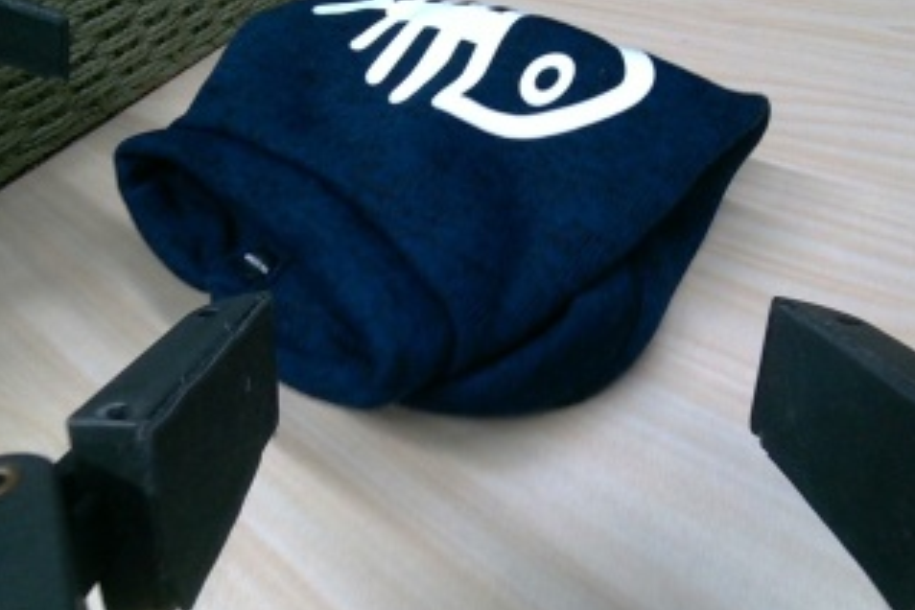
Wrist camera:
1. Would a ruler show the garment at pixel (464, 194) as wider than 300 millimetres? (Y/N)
N
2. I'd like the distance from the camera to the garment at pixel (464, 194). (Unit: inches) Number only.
7.6
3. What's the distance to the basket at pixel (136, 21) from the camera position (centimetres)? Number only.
34.2
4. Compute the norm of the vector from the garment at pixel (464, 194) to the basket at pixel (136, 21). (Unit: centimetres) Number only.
25.9
